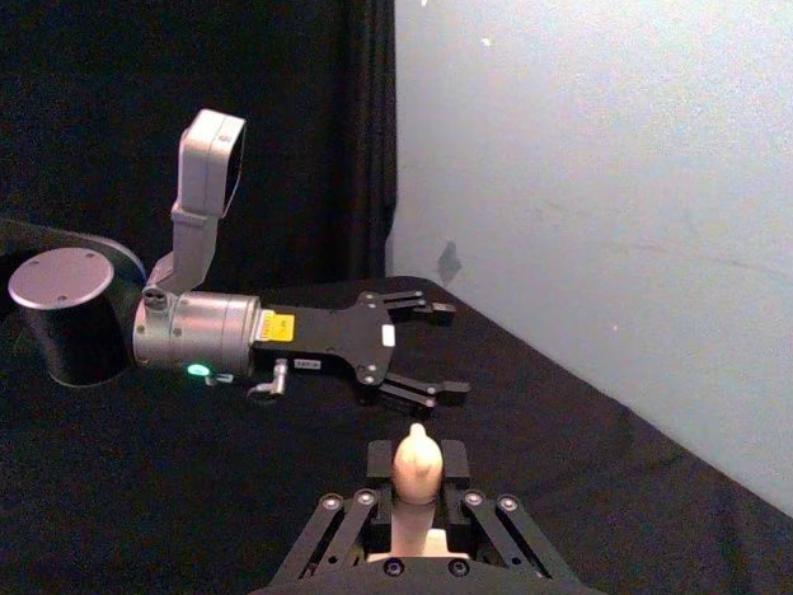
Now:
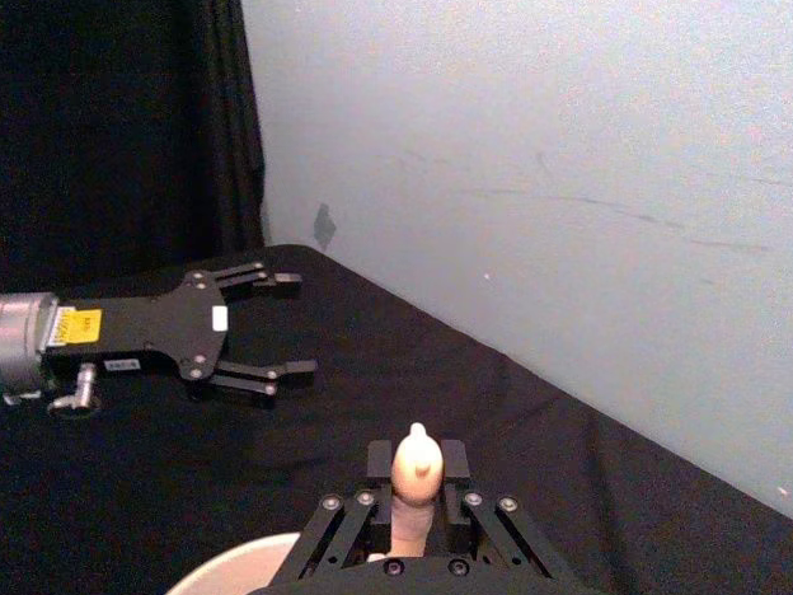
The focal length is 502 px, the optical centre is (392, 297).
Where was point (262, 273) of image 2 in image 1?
[421, 301]
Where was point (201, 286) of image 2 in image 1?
[372, 306]
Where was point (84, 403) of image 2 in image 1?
[279, 391]
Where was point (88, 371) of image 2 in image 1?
[282, 365]
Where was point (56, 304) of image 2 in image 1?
[260, 306]
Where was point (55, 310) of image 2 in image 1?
[260, 312]
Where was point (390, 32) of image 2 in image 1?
[541, 92]
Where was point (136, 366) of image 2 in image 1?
[317, 367]
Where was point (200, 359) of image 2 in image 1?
[372, 368]
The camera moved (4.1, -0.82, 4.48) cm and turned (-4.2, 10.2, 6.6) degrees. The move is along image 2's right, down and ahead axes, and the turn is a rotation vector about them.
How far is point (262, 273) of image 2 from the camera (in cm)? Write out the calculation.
In image 1: (421, 301)
Lens distortion: small
With the camera's turn undone = (421, 301) rotated by (4.2, -10.2, -6.6) degrees = (330, 266)
Parallax in x = 330 − 262 = 68 px
Pixels from centre = 330 − 392 = -62 px
Depth = (focal length × move right − pixels from centre × move ahead) / parallax = (502 × 4.1 − (-62) × 4.48) / 68 = (2058.2 − (-277.76)) / 68 = 2335.96 / 68 = 34.4 cm
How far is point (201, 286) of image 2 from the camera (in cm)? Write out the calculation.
In image 1: (372, 306)
Lens distortion: small
With the camera's turn undone = (372, 306) rotated by (4.2, -10.2, -6.6) degrees = (280, 276)
Parallax in x = 280 − 201 = 79 px
Pixels from centre = 280 − 392 = -112 px
Depth = (focal length × move right − pixels from centre × move ahead) / parallax = (502 × 4.1 − (-112) × 4.48) / 79 = (2058.2 − (-501.76)) / 79 = 2559.96 / 79 = 32.4 cm
